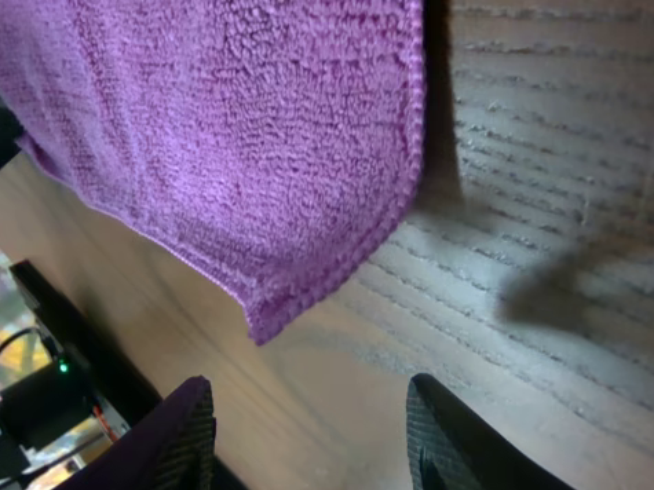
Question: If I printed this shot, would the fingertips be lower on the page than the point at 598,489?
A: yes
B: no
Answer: B

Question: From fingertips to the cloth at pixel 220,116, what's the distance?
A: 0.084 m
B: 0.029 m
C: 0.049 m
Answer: A

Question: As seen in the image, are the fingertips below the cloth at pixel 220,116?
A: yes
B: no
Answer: A

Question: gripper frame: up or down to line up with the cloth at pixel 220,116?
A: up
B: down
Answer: A

